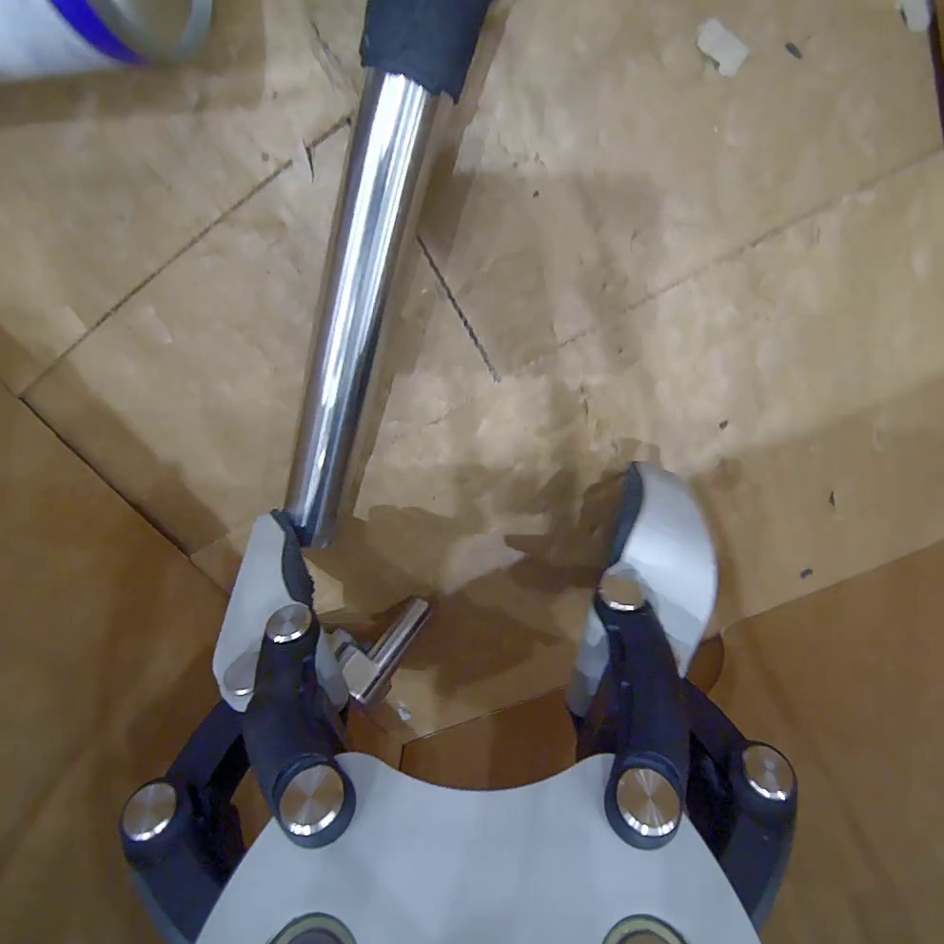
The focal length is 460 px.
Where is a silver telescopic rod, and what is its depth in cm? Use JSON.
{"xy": [391, 137], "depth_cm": 7.9}
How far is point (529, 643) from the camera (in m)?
0.168
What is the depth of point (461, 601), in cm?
15.6
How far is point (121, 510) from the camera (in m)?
0.135
